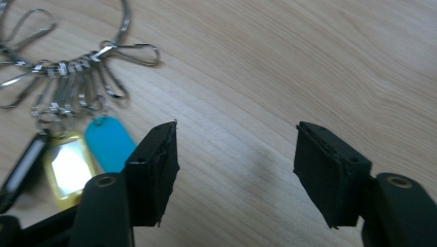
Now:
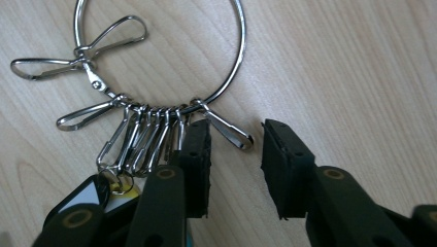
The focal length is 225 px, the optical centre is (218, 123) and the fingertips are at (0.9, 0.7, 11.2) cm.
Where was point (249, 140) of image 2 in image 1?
[155, 54]
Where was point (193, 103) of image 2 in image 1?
[102, 46]
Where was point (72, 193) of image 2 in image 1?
[23, 155]
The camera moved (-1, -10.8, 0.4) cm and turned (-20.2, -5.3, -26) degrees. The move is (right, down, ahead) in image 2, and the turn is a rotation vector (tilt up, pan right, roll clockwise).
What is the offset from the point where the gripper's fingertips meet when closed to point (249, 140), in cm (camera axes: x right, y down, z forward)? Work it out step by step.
In image 1: (155, 54)
Lens distortion: small
Corrected for the turn = (155, 54) rotated by (20.2, 5.3, 26) degrees = (229, -65)
Parallax in y = -65 − 140 = -205 px
Pixels from centre = -65 − 123 = -188 px
Depth = (focal length × move down − pixels from centre × move ahead) ÷ parallax = (225 × (-10.8) − (-188) × 0.4) ÷ (-205) = (-2430 − (-75.2)) ÷ (-205) = -2354.8 ÷ (-205) = 11.5 cm
Right of the camera = (x − centre x) × depth ÷ focal length = (249 − 218) × 11.5 ÷ 225 = 1.6 cm
Down from the camera = (y − centre y) × depth ÷ focal length = (140 − 123) × 11.5 ÷ 225 = 0.9 cm
Offset = (right, down, depth) − fingertips = (1.6, 0.9, 11.5) − (0.9, 0.7, 11.2) = (0.7, 0.2, 0.3) cm
Between the fingers? yes
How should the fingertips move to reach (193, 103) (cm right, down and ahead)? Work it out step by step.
In image 1: (102, 46)
Lens distortion: small
Corrected for the turn = (102, 46) rotated by (20.2, 5.3, 26) degrees = (175, -105)
Parallax in y = -105 − 103 = -208 px
Pixels from centre = -105 − 123 = -228 px
Depth = (focal length × move down − pixels from centre × move ahead) ÷ parallax = (225 × (-10.8) − (-228) × 0.4) ÷ (-208) = (-2430 − (-91.2)) ÷ (-208) = -2338.8 ÷ (-208) = 11.2 cm
Right of the camera = (x − centre x) × depth ÷ focal length = (193 − 218) × 11.2 ÷ 225 = -1.2 cm
Down from the camera = (y − centre y) × depth ÷ focal length = (103 − 123) × 11.2 ÷ 225 = -1.0 cm
Offset = (right, down, depth) − fingertips = (-1.2, -1.0, 11.2) − (0.9, 0.7, 11.2) = (-2.1, -1.7, 0.0) cm
Between the fingers? maybe
